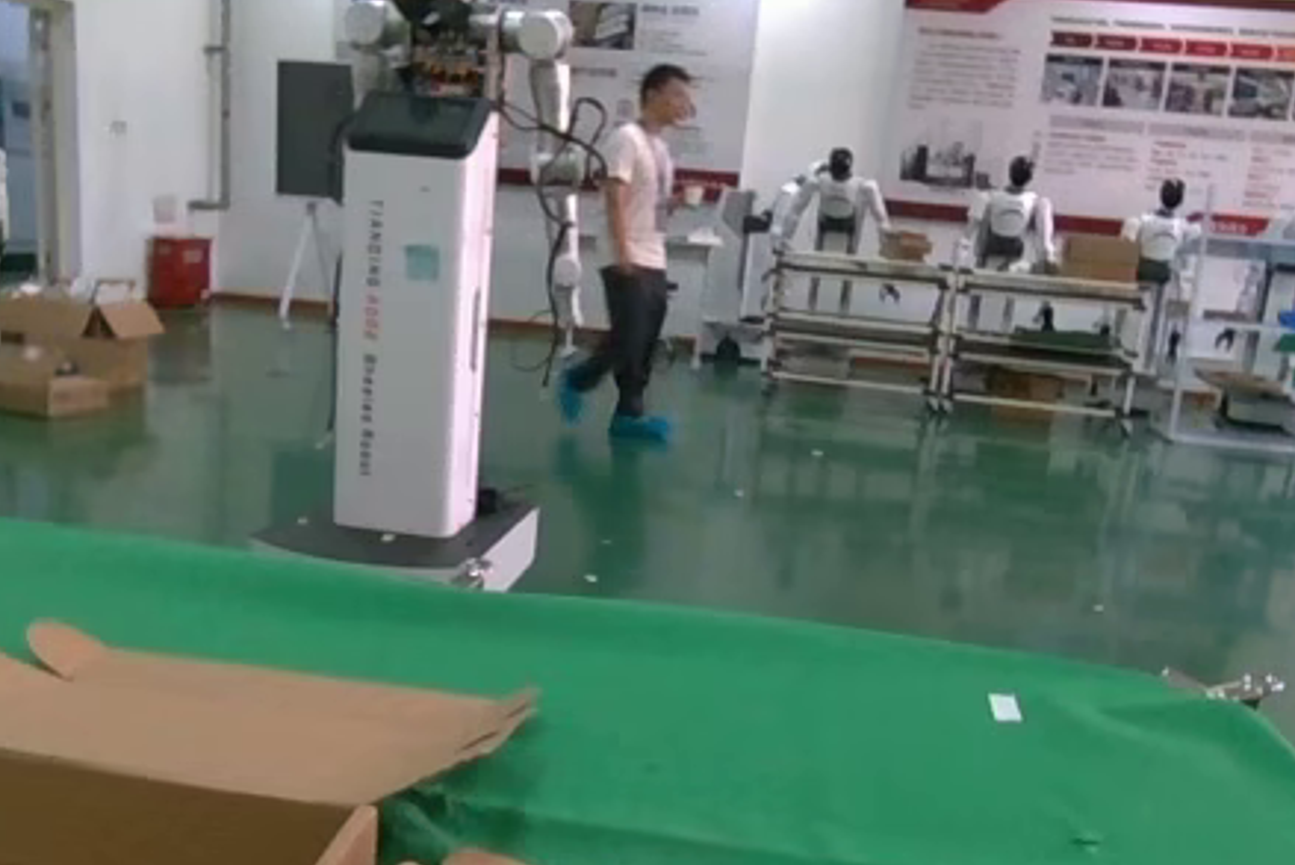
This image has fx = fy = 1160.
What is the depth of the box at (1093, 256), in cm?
581.5
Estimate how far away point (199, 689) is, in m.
0.65
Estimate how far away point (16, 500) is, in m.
3.53
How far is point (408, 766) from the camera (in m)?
0.53
